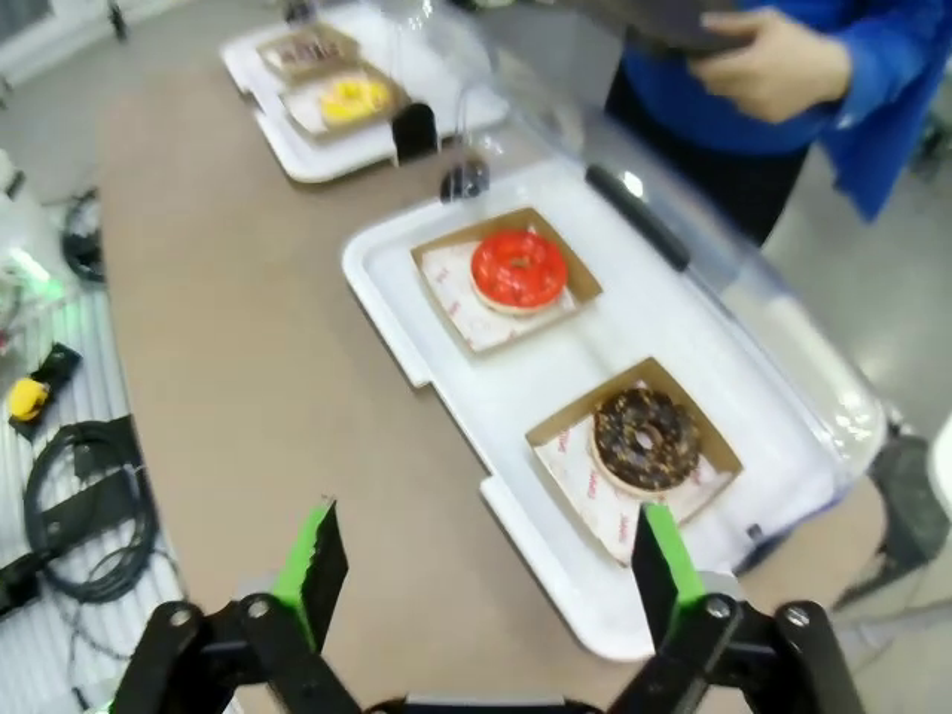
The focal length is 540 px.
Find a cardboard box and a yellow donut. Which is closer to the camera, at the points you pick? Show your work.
Cardboard box: pixel (500, 327), depth ≈ 50.0 cm
Yellow donut: pixel (351, 100), depth ≈ 63.6 cm
Compare the depths: 50.0 < 63.6
Answer: cardboard box
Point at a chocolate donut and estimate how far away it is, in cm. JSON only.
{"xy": [646, 438], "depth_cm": 43.2}
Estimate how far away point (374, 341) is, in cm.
49.6
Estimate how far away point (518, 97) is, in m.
0.398
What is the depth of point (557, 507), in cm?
41.7
